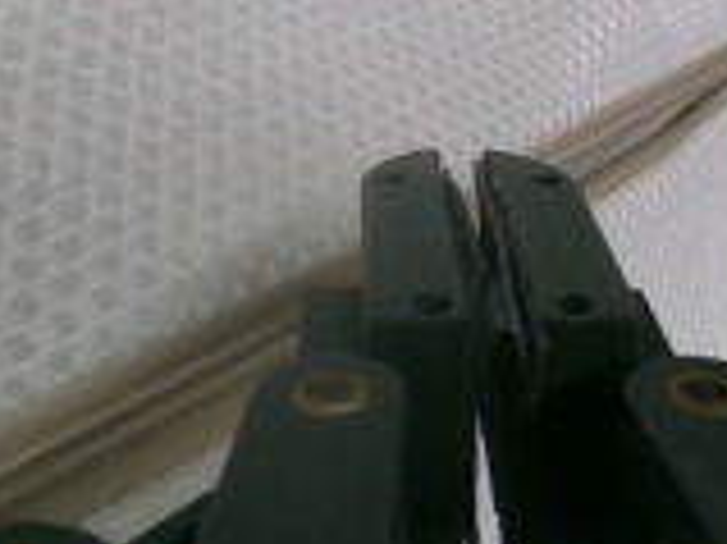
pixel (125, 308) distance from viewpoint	4.8 inches.
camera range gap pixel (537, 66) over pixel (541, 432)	4.9 inches.
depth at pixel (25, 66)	5.1 inches.
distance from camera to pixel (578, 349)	3.1 inches.
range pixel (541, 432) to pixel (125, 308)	2.4 inches.
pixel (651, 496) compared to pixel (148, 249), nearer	Pixel (651, 496).
